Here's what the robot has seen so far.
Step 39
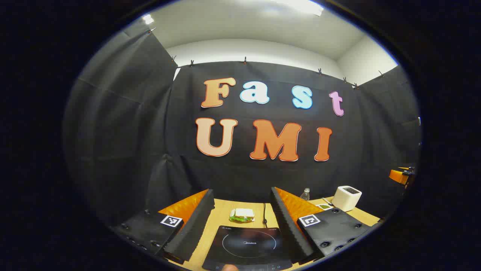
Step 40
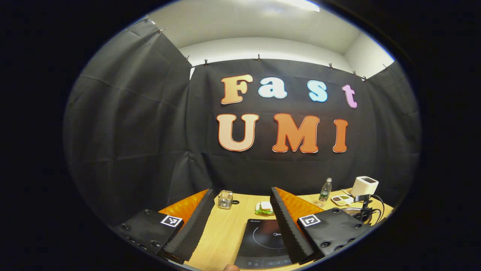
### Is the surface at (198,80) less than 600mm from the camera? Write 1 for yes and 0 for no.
0

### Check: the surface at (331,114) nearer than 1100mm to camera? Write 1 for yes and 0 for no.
1

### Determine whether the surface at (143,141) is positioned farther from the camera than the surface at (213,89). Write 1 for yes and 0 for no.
0

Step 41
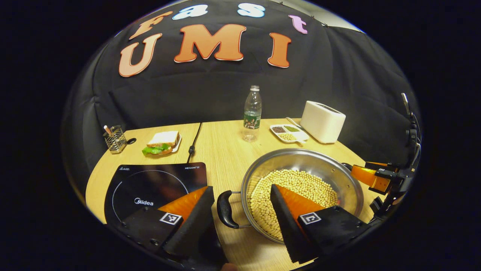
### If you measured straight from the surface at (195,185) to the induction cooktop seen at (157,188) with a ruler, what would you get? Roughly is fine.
Approx. 79mm.

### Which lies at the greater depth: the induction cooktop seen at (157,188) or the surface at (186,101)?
The surface at (186,101).

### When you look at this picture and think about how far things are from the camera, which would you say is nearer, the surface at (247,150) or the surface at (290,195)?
The surface at (290,195).

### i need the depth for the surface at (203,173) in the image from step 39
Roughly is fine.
Approx. 838mm.

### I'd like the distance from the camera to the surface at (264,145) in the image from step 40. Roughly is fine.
Approx. 842mm.

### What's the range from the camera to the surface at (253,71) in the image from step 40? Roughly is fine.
Approx. 896mm.

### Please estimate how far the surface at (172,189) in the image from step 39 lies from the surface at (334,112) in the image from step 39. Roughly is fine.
Approx. 1598mm.

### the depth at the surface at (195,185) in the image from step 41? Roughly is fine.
Approx. 199mm.

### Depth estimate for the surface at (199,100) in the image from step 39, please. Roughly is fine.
Approx. 890mm.

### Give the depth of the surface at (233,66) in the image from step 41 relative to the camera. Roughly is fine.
Approx. 531mm.

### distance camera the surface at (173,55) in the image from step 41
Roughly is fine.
Approx. 397mm.

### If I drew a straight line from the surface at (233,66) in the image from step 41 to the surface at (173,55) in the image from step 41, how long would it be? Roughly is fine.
Approx. 335mm.

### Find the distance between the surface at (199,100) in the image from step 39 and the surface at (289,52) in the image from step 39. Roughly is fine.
Approx. 1079mm.

